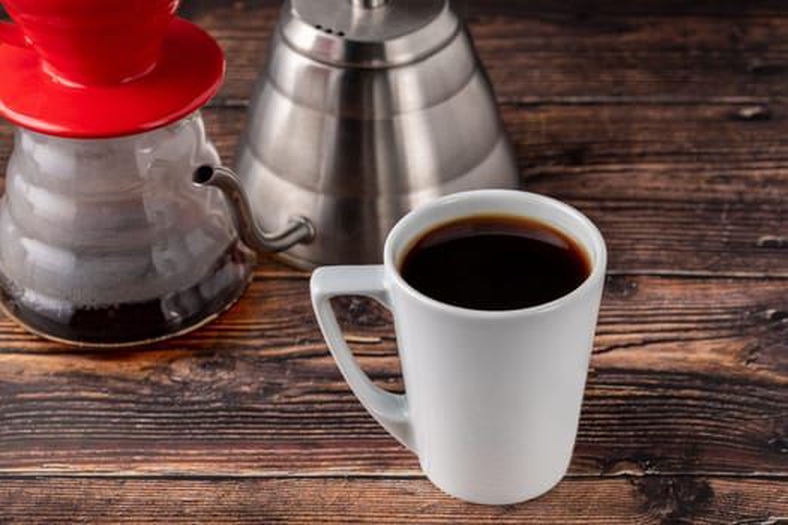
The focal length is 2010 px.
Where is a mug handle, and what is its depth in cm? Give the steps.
Pixel: (341, 351)
Edges: (332, 267), (413, 450)
Apparent size = √((413 - 332)² + (450 - 267)²) = 200 px
Actual size ≈ 8.3 cm
Distance from the camera = focal length · actual size / apparent size = 2010 · 8.3 / 200 = 83.4 cm
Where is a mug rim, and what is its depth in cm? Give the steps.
Pixel: (449, 201)
Edges: (386, 243), (605, 246)
Apparent size = √((605 - 386)² + (246 - 243)²) = 219 px
Actual size ≈ 8.9 cm
Distance from the camera = focal length · actual size / apparent size = 2010 · 8.9 / 219 = 81.7 cm
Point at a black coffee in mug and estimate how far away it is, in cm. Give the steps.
Pixel: (496, 263)
Edges: (401, 263), (590, 263)
Apparent size = 590 - 401 = 189 px
Actual size ≈ 7.7 cm
Distance from the camera = focal length · actual size / apparent size = 2010 · 7.7 / 189 = 81.9 cm
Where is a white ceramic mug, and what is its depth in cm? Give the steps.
Pixel: (476, 359)
Edges: (434, 203), (518, 500)
Apparent size = √((518 - 434)² + (500 - 203)²) = 309 px
Actual size ≈ 12.6 cm
Distance from the camera = focal length · actual size / apparent size = 2010 · 12.6 / 309 = 82.0 cm
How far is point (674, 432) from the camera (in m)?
0.895
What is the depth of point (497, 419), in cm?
81.5
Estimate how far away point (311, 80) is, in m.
0.950
